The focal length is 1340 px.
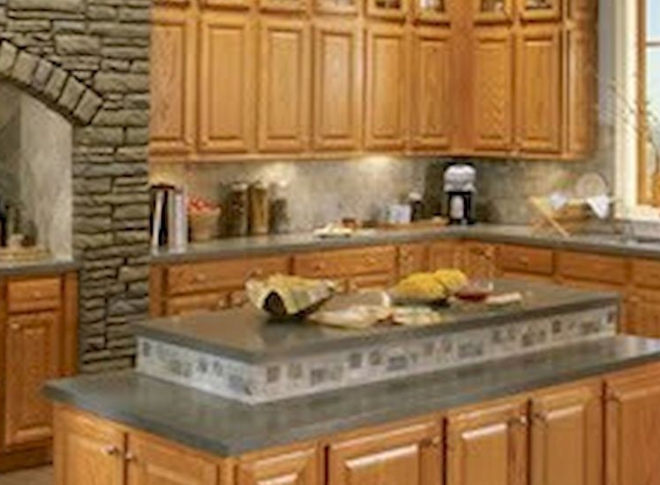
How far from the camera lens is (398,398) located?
4135 millimetres

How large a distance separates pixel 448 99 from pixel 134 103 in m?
2.66

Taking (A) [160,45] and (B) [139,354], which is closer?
(B) [139,354]

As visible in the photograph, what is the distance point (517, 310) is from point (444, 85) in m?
4.18

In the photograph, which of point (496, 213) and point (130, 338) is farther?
point (496, 213)

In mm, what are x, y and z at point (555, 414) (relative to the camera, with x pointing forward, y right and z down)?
(4543, 772, 590)

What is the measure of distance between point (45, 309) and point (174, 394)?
8.27 ft

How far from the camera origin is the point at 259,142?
25.7 ft

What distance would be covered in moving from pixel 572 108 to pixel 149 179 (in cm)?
270

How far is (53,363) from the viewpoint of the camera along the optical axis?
6.59 meters

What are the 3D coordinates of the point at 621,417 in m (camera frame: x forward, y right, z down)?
(4.80, 1.06, 0.63)

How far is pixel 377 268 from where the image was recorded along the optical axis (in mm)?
7945

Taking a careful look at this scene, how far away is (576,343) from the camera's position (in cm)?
506

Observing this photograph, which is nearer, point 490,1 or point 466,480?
point 466,480

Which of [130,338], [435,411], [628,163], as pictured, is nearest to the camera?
[435,411]

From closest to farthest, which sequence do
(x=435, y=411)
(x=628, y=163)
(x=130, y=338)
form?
(x=435, y=411)
(x=130, y=338)
(x=628, y=163)

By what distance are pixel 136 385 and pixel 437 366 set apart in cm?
101

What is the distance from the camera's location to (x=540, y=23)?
8.36 meters

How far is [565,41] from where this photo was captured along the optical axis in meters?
8.23

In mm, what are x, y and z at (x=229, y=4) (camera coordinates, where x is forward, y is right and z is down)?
(7610, -561, -1330)

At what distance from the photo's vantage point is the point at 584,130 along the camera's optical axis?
8268mm

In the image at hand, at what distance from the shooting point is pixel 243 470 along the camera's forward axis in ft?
12.0

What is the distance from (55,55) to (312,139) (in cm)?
199
